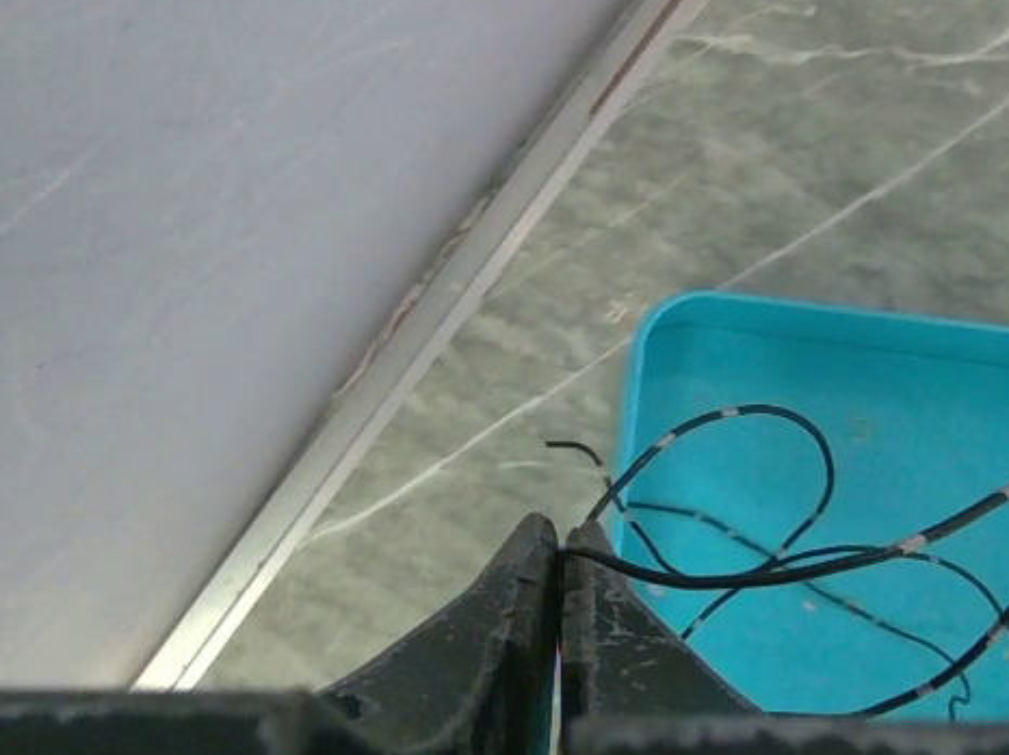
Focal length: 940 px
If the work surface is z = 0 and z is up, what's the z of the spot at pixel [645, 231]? 0 millimeters
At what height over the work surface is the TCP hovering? 180 millimeters
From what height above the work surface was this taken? 330 millimeters
